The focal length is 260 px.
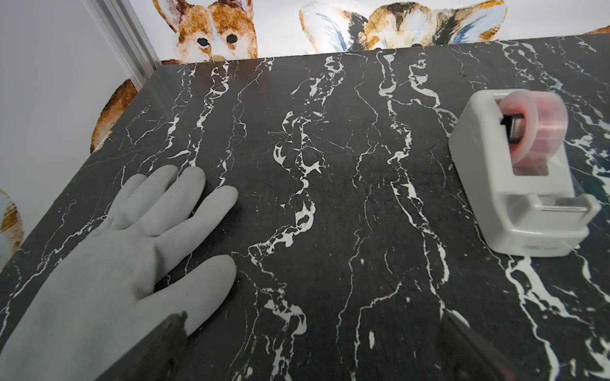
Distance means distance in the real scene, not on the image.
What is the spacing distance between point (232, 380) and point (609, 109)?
400 millimetres

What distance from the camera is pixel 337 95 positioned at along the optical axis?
0.31 meters

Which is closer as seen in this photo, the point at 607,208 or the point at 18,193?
the point at 607,208

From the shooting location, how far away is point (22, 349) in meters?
0.16

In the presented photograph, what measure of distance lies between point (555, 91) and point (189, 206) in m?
0.39

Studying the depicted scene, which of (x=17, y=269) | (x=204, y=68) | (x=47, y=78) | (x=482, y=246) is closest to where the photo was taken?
(x=482, y=246)

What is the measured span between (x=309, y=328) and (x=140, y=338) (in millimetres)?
100

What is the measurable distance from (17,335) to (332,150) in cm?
24.8

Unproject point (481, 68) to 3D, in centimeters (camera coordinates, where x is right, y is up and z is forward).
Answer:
(22.0, 14.2, 31.0)

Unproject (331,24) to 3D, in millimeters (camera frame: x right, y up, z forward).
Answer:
(39, 231, 375)

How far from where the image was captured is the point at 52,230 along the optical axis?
237 millimetres

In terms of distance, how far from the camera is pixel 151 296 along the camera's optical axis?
0.17 m

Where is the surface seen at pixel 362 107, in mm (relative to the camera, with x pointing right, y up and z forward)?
(66, 89, 289)

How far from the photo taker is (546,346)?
144mm

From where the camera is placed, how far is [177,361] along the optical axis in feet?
0.30

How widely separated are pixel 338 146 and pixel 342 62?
0.16 metres

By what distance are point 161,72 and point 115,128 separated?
0.12 metres

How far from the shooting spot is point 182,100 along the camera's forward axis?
0.34m

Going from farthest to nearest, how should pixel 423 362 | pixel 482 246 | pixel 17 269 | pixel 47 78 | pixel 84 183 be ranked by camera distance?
pixel 47 78, pixel 84 183, pixel 17 269, pixel 482 246, pixel 423 362

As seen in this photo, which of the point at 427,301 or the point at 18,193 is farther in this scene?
the point at 18,193

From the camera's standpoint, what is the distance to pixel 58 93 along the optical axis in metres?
0.31

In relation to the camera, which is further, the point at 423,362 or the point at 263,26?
the point at 263,26

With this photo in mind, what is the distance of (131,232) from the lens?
190mm
